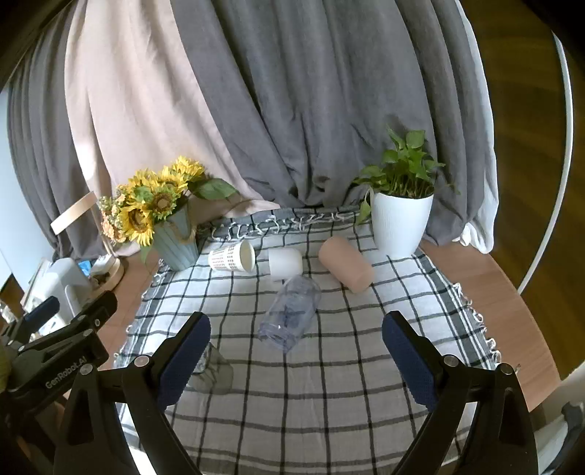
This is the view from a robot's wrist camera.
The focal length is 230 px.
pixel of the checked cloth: [329, 364]
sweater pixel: Not found.
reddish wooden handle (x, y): Not in view.
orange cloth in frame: No.
